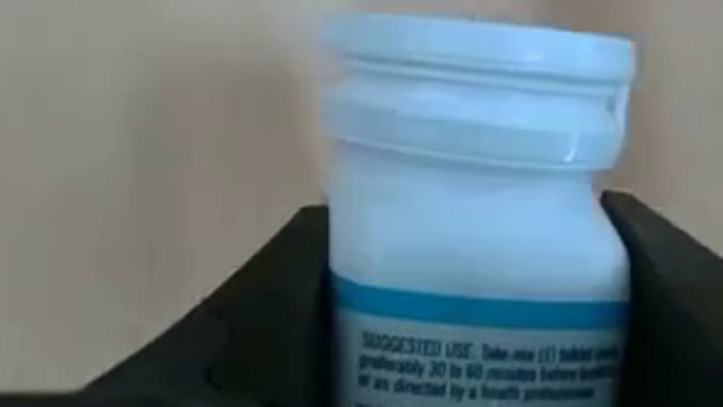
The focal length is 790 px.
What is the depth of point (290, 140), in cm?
17.1
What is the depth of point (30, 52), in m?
0.158
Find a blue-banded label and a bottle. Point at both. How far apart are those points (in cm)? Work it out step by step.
Blue-banded label: at (473, 376), depth ≈ 8.1 cm
Bottle: at (473, 110), depth ≈ 8.5 cm
Offset in the image plane ≈ 2.7 cm
Depth offset = 8.5 - 8.1 = 0.4 cm
Distance = √(offset in the image plane² + depth offset²) = √(2.7² + 0.4²) = 2.7 cm
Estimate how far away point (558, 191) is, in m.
0.087
